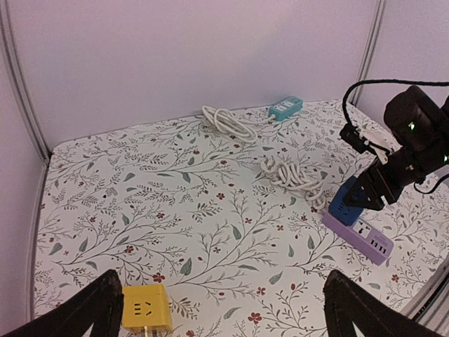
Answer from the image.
[request] How far is the purple power strip in front of your fingers, counting only the gripper's forward direction?
[1] 94 millimetres [2] 227 millimetres [3] 146 millimetres
[reply] 2
[request] Should you shift left or right to be lined up with the purple power strip?
[1] right [2] left
[reply] 1
[request] What distance along the pointing axis separates the jaws from the yellow cube plug?
[1] 101 millimetres [2] 222 millimetres [3] 486 millimetres
[reply] 1
[request] What lateral correction lines the TCP up with the yellow cube plug?
[1] 99 millimetres right [2] 99 millimetres left
[reply] 2
[request] vertical gripper-frame offset to the yellow cube plug?
[1] 183 millimetres down [2] 183 millimetres up
[reply] 1
